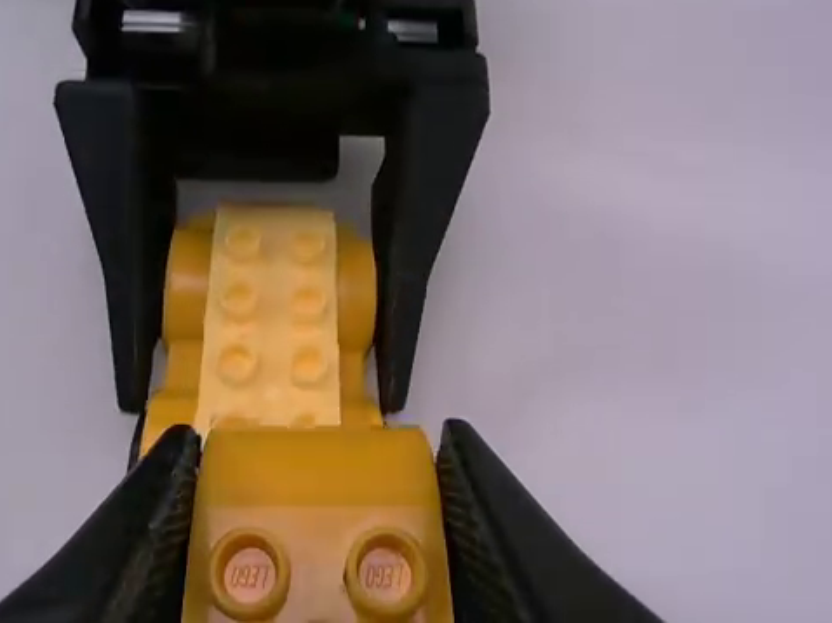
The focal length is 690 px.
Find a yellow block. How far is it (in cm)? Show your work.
Location: (317, 528)
Edges: (194, 525), (441, 525)
Size in pixels = 441 - 194 = 247 px
Physical size ≈ 3.0 cm
Distance from the camera = focal length * physical size / size in pixels = 690 * 3.0 / 247 = 8.4 cm
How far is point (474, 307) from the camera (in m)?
0.214
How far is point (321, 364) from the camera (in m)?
0.152
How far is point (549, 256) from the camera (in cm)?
22.8
